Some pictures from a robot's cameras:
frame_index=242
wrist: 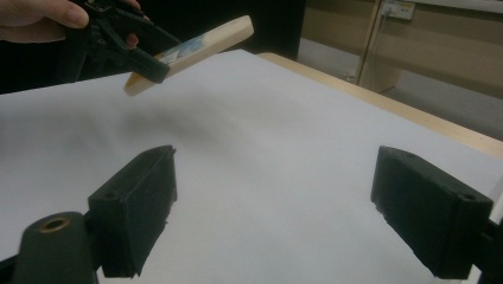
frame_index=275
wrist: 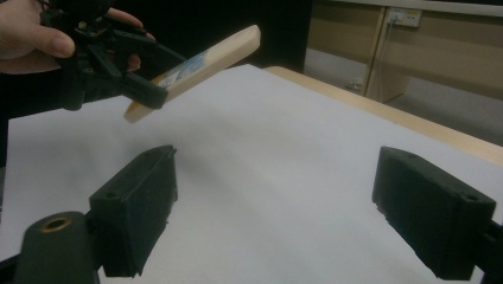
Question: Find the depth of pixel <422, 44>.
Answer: I'd say 1413 mm.

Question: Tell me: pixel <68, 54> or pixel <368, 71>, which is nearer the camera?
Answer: It's pixel <68, 54>.

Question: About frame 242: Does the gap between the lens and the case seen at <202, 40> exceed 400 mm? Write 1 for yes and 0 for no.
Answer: 0

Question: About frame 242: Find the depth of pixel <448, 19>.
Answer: Close to 1292 mm.

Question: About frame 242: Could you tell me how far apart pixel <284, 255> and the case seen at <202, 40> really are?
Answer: Just about 241 mm.

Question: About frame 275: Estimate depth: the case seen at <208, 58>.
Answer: I'd say 256 mm.

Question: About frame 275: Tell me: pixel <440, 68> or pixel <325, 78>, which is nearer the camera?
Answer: Looks like pixel <440, 68>.

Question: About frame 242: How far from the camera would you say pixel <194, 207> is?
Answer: 252 mm.

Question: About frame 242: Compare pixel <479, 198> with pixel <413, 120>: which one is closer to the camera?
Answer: Pixel <479, 198> is the nearer one.

